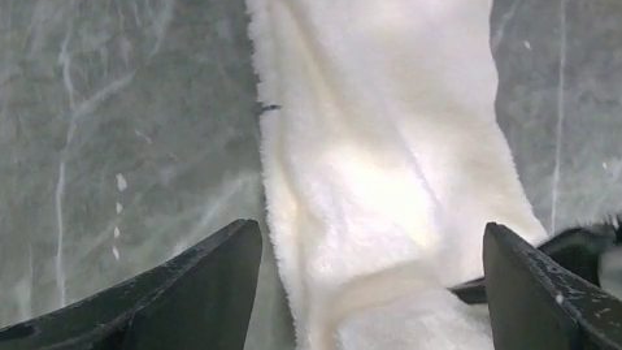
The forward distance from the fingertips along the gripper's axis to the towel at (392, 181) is 4 in.
